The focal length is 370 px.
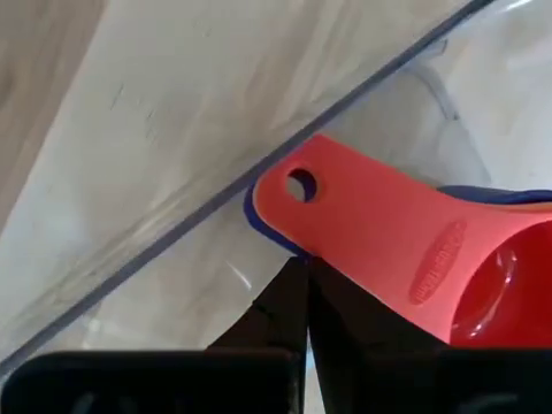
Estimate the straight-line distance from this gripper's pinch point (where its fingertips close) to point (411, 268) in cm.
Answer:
3.1

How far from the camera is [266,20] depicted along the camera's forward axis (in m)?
0.146

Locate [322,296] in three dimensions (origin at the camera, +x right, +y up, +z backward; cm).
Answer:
(1.0, -1.9, -8.1)

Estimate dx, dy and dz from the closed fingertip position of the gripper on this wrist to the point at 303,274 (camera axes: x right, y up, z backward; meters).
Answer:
(-0.003, 0.003, 0.018)

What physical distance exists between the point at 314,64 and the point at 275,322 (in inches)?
4.66

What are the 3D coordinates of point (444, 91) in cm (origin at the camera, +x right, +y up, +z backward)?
(7.6, 5.2, -16.8)

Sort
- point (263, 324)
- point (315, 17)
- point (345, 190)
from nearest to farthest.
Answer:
point (263, 324), point (345, 190), point (315, 17)

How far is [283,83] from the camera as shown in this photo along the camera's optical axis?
152mm

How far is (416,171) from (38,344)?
0.581ft

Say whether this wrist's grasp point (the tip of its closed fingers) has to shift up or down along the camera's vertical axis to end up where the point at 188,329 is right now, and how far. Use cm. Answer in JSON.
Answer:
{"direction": "down", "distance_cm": 3.4}

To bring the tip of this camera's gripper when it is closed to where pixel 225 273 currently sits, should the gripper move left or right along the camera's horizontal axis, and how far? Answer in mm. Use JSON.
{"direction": "left", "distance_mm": 31}

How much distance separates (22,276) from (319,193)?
11.8 centimetres

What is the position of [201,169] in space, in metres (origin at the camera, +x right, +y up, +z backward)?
(-0.030, 0.015, -0.151)

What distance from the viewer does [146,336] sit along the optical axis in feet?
0.517

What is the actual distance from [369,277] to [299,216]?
3.0 cm

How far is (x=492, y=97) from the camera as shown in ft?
0.573

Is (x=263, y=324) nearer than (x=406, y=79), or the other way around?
(x=263, y=324)

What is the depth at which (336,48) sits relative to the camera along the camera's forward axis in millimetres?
154

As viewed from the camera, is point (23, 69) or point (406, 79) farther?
point (406, 79)

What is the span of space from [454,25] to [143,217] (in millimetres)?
157

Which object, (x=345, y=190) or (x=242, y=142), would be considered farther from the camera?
(x=242, y=142)

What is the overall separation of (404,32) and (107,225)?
147 millimetres

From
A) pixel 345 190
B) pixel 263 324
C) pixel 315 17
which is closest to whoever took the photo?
pixel 263 324

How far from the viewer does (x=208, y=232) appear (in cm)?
15.6

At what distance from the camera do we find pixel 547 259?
0.142 m

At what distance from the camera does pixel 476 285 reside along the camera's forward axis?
154 mm

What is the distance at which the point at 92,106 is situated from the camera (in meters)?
0.138
